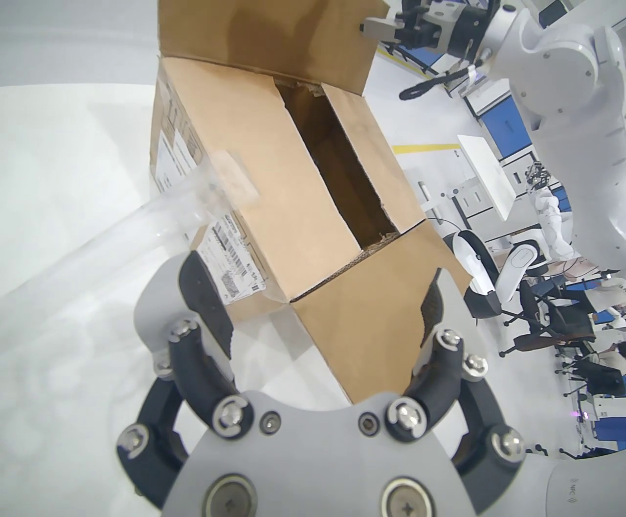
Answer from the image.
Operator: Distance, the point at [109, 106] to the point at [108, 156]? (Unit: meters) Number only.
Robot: 0.080
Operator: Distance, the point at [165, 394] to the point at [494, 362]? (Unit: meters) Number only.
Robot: 2.903
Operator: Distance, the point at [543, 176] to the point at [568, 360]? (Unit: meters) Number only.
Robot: 4.141
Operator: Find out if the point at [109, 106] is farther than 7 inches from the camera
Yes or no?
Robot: Yes.
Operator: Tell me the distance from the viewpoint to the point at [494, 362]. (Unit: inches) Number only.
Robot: 86.0
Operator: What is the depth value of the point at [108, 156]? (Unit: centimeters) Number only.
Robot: 27.8
